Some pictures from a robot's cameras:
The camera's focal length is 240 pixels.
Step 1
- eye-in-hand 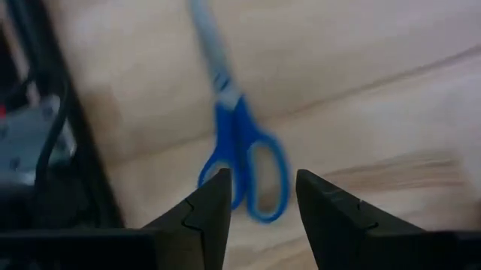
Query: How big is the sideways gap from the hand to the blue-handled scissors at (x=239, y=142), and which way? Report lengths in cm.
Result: Left 1.2 centimeters
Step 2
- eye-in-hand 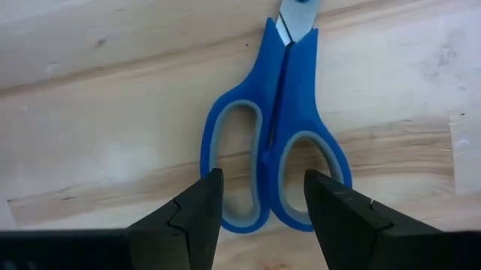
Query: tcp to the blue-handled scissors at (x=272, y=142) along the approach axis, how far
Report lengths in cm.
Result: 0.8 centimeters
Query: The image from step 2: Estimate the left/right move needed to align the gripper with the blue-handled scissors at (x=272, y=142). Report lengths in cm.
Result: Right 0.4 centimeters
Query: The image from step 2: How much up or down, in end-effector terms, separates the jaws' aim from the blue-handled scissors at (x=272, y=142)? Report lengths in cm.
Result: Up 1.5 centimeters
